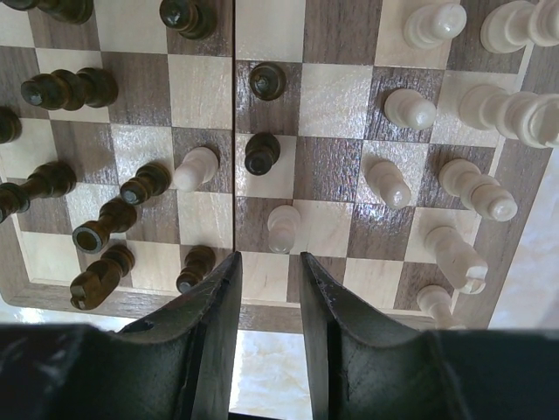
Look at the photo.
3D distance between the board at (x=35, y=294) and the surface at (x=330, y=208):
18cm
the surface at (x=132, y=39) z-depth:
14cm
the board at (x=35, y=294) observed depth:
20cm
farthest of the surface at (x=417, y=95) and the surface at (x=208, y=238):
the surface at (x=208, y=238)
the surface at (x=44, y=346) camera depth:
3cm
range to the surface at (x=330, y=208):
17cm
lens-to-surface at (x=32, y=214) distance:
18cm
